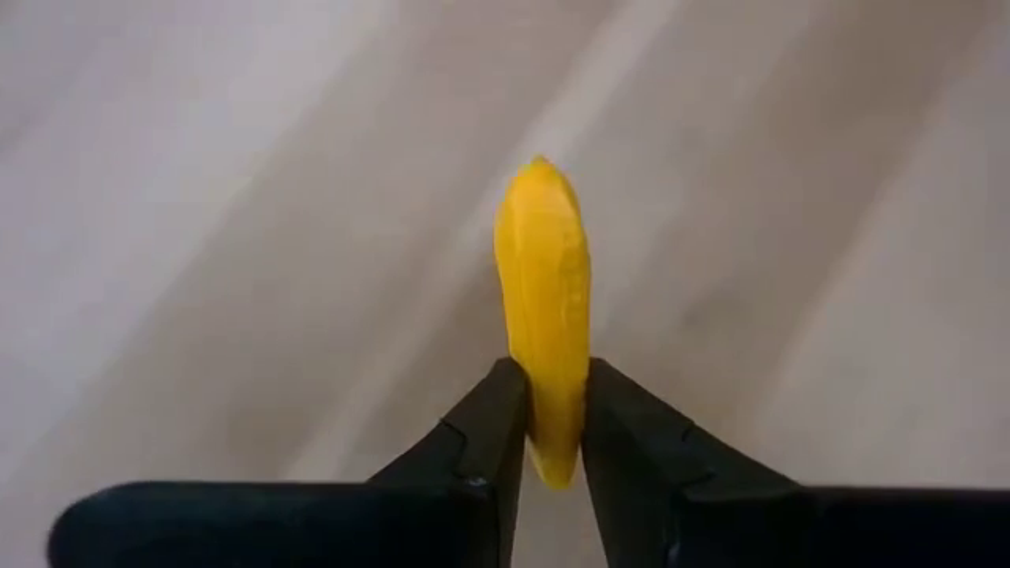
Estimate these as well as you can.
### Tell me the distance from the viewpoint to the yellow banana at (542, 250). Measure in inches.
3.6 in.

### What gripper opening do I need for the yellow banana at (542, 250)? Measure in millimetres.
16 mm.

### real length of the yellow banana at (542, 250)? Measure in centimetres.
6.1 cm.

